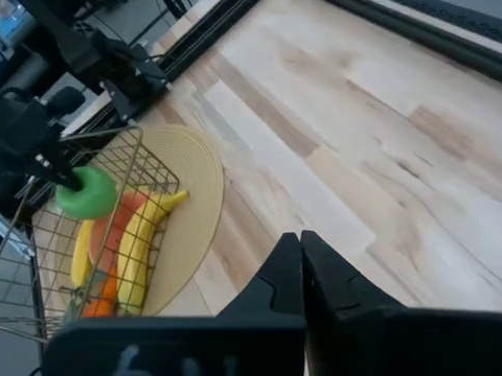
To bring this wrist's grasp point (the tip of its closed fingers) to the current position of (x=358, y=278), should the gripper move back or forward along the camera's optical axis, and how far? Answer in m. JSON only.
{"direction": "back", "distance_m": 0.036}

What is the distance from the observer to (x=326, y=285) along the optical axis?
70 mm

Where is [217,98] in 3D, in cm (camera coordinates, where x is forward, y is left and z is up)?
(62.0, 6.1, 16.3)

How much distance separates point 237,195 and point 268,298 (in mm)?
435

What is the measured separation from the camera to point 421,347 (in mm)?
36

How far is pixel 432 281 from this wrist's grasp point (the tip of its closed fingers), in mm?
288

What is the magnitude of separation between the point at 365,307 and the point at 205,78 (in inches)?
25.94

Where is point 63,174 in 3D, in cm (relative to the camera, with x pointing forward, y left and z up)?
(45.3, 24.8, 1.7)

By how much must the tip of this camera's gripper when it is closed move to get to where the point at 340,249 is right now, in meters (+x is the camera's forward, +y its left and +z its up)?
(0.282, -0.090, -0.052)

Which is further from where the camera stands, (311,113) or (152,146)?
(152,146)

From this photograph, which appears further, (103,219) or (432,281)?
(103,219)

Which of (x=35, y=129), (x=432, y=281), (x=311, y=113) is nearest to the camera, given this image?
(x=432, y=281)

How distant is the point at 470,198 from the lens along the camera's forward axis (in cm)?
34.6

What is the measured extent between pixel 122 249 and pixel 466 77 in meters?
0.519

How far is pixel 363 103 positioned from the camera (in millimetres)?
464

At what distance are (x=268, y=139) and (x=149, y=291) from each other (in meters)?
0.285

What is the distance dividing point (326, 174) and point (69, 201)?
13.87 inches

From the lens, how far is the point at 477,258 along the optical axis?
32.1cm

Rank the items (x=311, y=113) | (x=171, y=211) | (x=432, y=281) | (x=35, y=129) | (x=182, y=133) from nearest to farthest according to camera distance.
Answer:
(x=432, y=281)
(x=35, y=129)
(x=311, y=113)
(x=171, y=211)
(x=182, y=133)

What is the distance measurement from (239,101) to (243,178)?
158 mm

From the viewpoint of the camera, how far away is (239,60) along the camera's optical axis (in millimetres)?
641

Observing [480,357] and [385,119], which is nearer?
[480,357]

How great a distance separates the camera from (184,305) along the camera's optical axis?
1.506ft

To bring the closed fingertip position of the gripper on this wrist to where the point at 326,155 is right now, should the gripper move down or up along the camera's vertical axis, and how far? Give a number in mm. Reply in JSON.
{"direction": "up", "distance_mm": 64}

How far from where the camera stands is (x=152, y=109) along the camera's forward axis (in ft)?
2.321

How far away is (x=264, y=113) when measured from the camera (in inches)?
21.52

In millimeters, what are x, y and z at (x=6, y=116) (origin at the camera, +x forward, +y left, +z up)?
(375, 266, 78)
